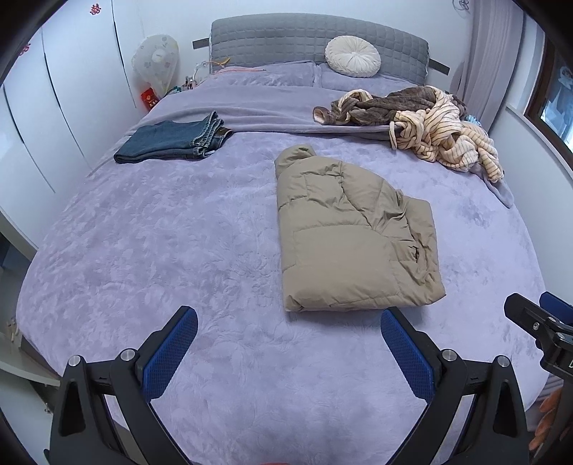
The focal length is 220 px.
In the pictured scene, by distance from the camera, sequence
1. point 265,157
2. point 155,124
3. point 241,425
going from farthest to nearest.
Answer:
point 155,124 > point 265,157 > point 241,425

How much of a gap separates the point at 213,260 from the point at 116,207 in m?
0.380

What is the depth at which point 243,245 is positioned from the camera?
0.434 meters

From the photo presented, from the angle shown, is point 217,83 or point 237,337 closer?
point 237,337

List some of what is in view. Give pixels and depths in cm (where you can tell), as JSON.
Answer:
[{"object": "grey headboard", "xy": [304, 39]}, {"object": "purple bedspread", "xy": [161, 250], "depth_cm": 42.4}, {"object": "tan puffer jacket", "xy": [351, 236], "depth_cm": 33.3}, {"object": "round white cushion", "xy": [353, 61], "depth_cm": 97.7}]

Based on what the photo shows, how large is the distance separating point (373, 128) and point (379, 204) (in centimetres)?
42.3

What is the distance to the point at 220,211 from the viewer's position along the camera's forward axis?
47.1 cm

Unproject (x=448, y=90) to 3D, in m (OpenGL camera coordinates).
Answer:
(1.427, 1.377, -1.208)

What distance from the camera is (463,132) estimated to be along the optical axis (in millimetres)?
576

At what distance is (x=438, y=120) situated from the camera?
545 mm

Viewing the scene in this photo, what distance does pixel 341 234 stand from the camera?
0.338m

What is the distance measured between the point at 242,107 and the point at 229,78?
1.913 feet

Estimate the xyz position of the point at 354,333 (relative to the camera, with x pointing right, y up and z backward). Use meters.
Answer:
(0.112, -0.154, -0.347)

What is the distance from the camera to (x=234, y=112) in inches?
28.84

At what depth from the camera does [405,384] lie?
28.1 cm

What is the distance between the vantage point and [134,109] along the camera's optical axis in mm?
1405

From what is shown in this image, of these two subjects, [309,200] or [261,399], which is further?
[309,200]

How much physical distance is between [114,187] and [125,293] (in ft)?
1.275
